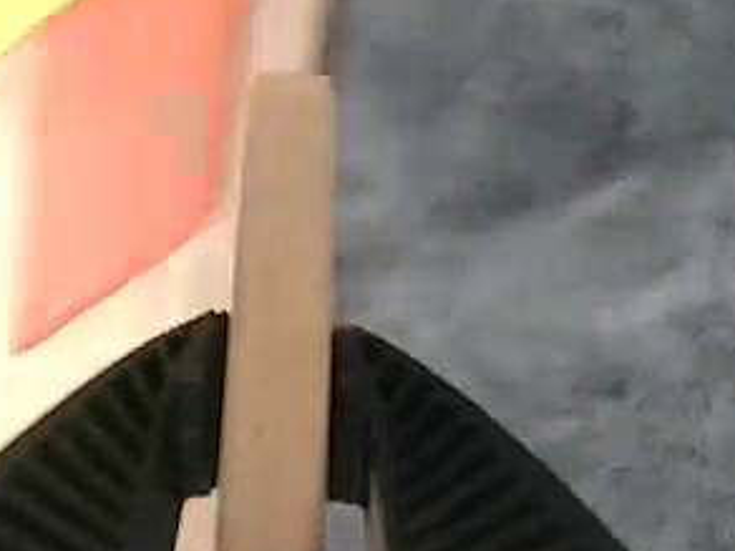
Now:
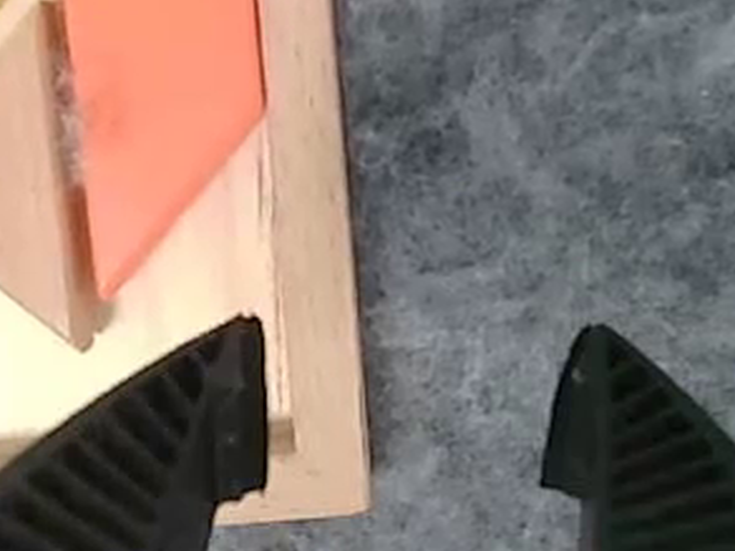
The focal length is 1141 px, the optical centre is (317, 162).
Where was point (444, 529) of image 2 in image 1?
out of view
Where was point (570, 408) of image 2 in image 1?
on the gripper
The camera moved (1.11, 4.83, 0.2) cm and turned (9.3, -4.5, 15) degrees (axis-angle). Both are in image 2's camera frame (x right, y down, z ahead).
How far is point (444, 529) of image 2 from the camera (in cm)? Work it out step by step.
In image 1: out of view, so can't triangulate
Depth ≈ 17.3 cm
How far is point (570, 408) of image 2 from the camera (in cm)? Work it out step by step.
In image 1: it moves with the camera, so can't triangulate
Depth ≈ 11.9 cm
